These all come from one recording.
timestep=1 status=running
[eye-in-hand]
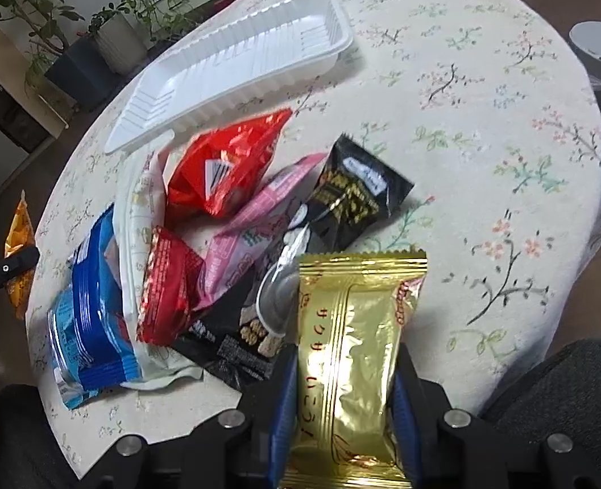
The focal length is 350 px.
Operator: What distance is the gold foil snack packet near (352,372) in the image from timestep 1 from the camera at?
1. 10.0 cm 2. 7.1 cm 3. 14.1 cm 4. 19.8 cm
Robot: 1.
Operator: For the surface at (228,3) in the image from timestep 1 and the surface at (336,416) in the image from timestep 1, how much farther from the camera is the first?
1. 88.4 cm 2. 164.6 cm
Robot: 2.
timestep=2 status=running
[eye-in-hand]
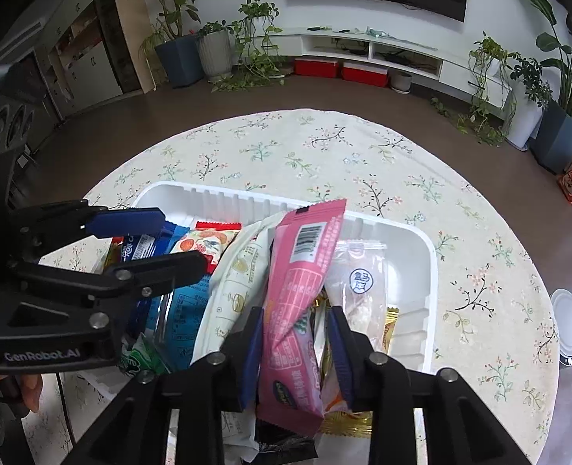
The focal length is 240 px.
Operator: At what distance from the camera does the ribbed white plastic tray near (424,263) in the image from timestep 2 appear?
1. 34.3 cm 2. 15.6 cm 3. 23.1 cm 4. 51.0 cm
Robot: 2.
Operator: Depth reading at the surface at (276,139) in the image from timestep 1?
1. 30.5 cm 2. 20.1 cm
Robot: 2.
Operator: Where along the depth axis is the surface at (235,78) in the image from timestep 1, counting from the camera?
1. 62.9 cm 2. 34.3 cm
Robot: 2.
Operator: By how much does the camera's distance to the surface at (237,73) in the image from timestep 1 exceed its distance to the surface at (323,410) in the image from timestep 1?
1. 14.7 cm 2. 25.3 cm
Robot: 2.
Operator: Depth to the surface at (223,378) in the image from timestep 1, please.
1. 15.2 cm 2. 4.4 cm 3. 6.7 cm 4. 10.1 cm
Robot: 1.
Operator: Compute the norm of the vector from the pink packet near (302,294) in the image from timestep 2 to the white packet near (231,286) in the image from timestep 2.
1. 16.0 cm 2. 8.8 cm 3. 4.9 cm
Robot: 3.
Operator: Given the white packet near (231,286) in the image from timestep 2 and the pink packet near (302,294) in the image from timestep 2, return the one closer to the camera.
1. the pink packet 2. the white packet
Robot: 1.
